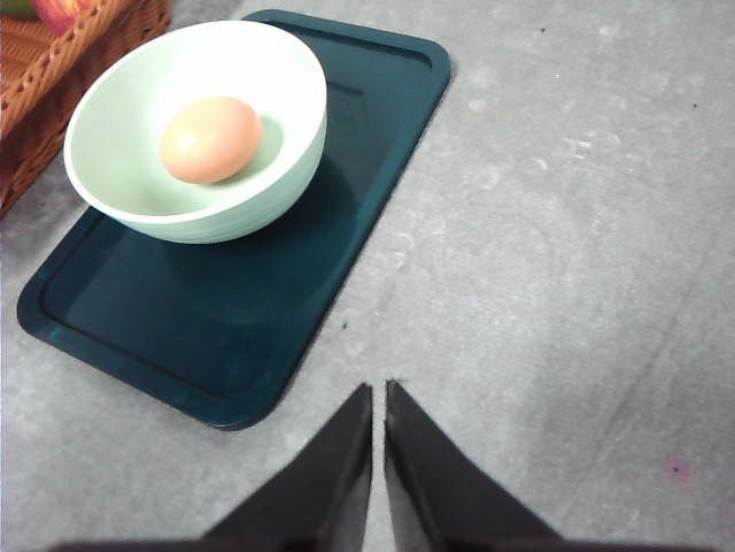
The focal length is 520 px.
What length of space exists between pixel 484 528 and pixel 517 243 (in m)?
0.220

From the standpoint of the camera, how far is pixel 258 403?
9.61 inches

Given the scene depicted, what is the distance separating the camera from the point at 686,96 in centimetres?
30.6

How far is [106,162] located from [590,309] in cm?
25.6

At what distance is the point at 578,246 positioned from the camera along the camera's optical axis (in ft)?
0.883

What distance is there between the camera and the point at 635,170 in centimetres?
28.6

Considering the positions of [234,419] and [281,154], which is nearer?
[234,419]

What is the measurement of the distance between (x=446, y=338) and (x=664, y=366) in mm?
98

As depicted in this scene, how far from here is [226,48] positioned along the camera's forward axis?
0.296m

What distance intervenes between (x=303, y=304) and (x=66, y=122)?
21.0cm

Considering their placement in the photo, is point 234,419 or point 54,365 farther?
point 54,365

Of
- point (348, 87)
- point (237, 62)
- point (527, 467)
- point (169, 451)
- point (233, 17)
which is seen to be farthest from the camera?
point (233, 17)

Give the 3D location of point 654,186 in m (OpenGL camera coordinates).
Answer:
(0.148, 0.047, -0.280)

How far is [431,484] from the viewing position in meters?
0.080

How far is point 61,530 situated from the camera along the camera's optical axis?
9.21 inches

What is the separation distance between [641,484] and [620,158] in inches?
6.76

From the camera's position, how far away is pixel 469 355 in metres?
0.250

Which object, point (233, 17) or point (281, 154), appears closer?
point (281, 154)

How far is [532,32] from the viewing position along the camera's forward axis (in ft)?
1.135

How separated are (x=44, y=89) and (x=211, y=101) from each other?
3.75 inches

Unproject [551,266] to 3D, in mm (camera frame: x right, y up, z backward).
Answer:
(89, 4, -266)

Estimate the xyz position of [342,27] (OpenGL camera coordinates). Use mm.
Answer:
(-24, 171, -360)

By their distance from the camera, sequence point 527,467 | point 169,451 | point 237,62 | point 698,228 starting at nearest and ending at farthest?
point 527,467 → point 169,451 → point 698,228 → point 237,62
